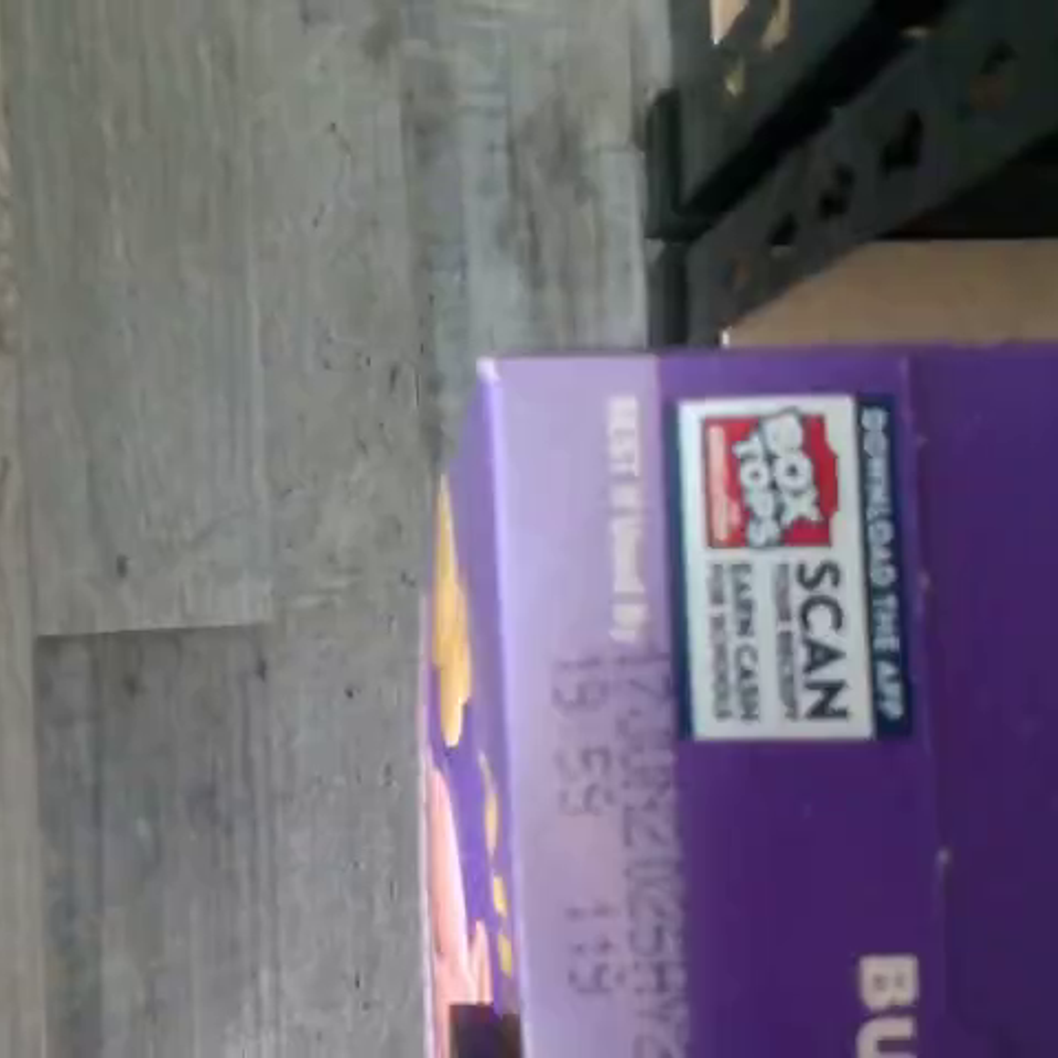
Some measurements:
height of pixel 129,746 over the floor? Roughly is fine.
It's 0 inches up.
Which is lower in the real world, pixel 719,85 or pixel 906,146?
It's pixel 719,85.
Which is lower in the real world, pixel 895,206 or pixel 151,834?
It's pixel 151,834.
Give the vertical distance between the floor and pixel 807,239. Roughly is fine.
Its height is 6 inches.
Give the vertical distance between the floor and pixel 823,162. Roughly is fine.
Its height is 6 inches.
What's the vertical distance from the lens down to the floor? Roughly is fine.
It's 19 inches up.
